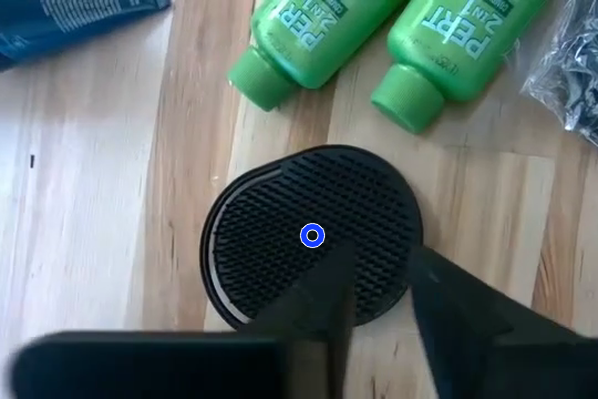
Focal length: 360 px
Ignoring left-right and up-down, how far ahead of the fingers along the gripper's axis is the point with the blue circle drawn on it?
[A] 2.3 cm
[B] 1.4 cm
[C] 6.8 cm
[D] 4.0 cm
D
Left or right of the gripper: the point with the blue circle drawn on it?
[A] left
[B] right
A
